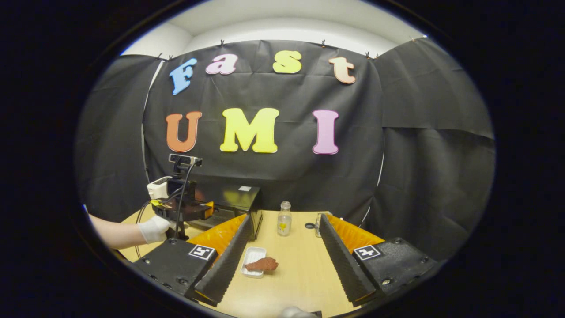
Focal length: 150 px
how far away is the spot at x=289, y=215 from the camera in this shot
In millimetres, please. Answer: 553 millimetres
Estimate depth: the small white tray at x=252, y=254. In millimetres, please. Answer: 423 millimetres
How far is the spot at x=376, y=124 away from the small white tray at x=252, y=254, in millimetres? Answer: 1094 millimetres
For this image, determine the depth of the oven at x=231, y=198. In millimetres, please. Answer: 525 millimetres
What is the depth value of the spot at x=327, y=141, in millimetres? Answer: 804 millimetres
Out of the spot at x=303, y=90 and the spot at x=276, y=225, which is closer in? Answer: the spot at x=276, y=225
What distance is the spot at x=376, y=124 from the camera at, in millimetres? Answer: 794 millimetres
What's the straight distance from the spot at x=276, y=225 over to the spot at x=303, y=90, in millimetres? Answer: 884 millimetres
